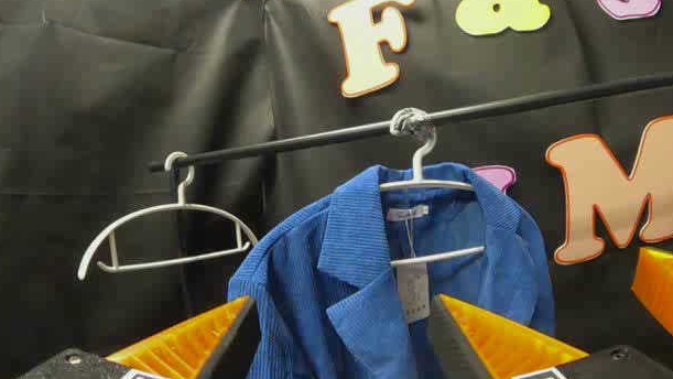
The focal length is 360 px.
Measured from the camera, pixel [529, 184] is six hundred twenty-eight millimetres away.
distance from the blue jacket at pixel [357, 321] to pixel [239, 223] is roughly three hundred ninety-seven millimetres
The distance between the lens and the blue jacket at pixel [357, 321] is two hundred eighty-five millimetres.
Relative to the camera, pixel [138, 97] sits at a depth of six hundred seventy-three millimetres.
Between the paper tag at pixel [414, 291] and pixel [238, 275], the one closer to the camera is pixel [238, 275].
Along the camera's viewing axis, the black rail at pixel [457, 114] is three hundred sixty-three millimetres out.
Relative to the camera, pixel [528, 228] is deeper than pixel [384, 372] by one hundred thirty-four millimetres.
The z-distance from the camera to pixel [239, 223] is six hundred twenty-seven millimetres.
